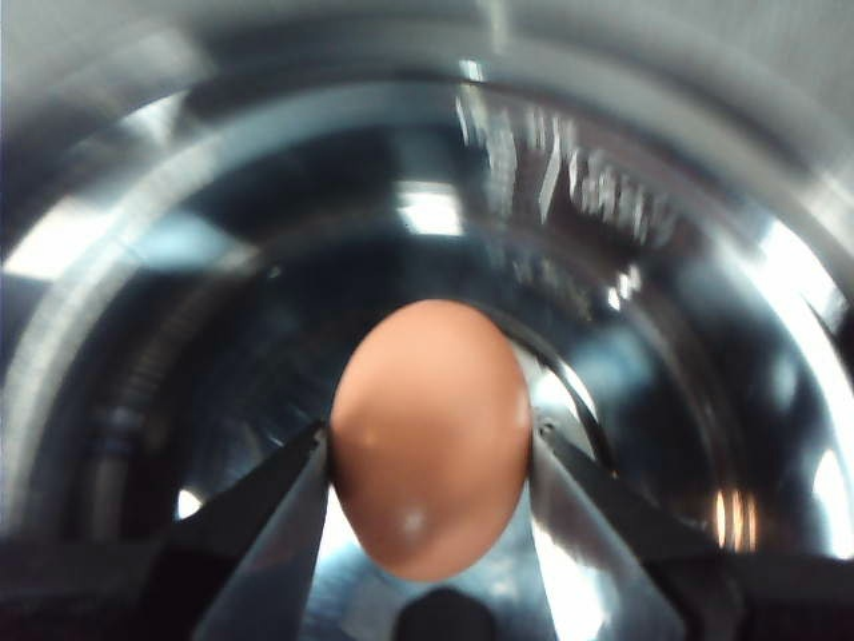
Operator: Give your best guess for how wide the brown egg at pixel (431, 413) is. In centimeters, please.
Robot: I'd put it at 3.9 centimeters.
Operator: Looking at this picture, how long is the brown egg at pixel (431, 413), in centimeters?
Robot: Around 5.5 centimeters long.
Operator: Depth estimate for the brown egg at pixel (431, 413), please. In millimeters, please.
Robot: Estimated at 111 millimeters.
